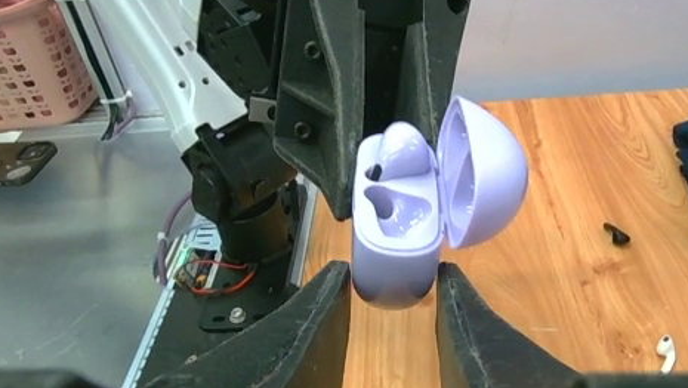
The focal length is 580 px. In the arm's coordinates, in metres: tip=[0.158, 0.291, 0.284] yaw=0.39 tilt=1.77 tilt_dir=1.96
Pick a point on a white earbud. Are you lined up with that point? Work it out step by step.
White earbud: pixel (403, 156)
Going straight down, the gripper lands at: (392, 276)
Offset right in the picture ≈ 0.004 m
Offset up in the picture ≈ 0.009 m
Picture right, in the arm's axes = (cos(yaw), sin(yaw)) = (cos(0.39), sin(0.39)) = (0.925, 0.380)
Picture up, in the arm's axes = (-sin(yaw), cos(yaw)) = (-0.380, 0.925)
Move = offset right × picture right + offset up × picture up = 0.004 × (0.925, 0.380) + 0.009 × (-0.380, 0.925) = (0.000, 0.010) m
New position = tip + move = (0.158, 0.291) + (0.000, 0.010) = (0.158, 0.301) m
Distance to move = √(0.000² + 0.010²) = 0.010 m
Lined up (within 0.02 m)? 0.010 < 0.02, so yes
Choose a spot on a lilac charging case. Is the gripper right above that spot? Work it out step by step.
Lilac charging case: pixel (472, 190)
Going straight down, the gripper lands at: (392, 276)
Offset right in the picture ≈ 0.019 m
Offset up in the picture ≈ -0.010 m (measured in the arm's xy plane; from this camera angle, the point appears above the landing spot)
Picture right, in the arm's axes = (cos(yaw), sin(yaw)) = (cos(0.39), sin(0.39)) = (0.925, 0.380)
Picture up, in the arm's axes = (-sin(yaw), cos(yaw)) = (-0.380, 0.925)
Move = offset right × picture right + offset up × picture up = 0.019 × (0.925, 0.380) + (-0.010) × (-0.380, 0.925) = (0.021, -0.002) m
New position = tip + move = (0.158, 0.291) + (0.021, -0.002) = (0.179, 0.289) m
Distance to move = √(0.021² + (-0.002)²) = 0.021 m
Lined up (within 0.02 m)? 0.021 ≥ 0.02, so no
